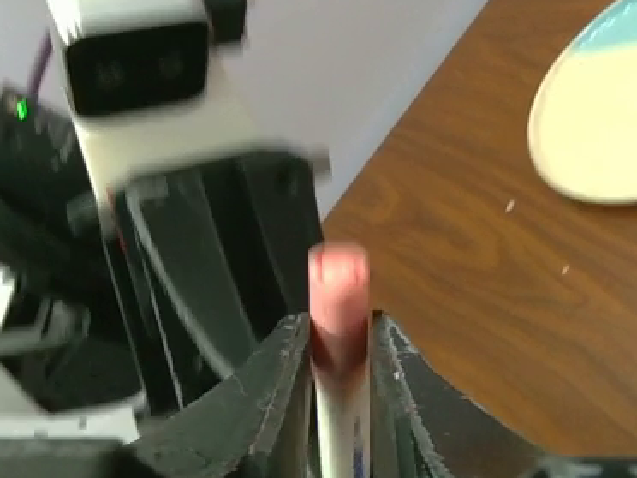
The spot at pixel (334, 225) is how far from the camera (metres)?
0.711 m.

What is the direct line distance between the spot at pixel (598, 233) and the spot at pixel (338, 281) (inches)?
14.8 in.

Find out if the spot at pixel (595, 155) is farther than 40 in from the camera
No.

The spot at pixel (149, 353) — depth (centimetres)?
22.8 cm.

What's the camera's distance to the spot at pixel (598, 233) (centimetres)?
45.7 cm.

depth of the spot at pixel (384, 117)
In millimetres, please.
739 mm.

